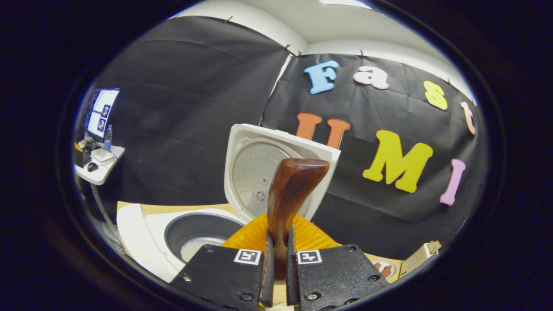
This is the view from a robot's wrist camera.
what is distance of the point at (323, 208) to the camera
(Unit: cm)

Its depth is about 67.9 cm.

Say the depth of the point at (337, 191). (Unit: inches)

About 26.0 in.

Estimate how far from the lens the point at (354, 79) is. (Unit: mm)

The camera is 635 mm from the point at (354, 79).

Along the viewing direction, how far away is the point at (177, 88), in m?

The point at (177, 88) sits about 0.604 m away.

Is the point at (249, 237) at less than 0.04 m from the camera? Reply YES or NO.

NO

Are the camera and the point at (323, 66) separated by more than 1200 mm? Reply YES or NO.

NO

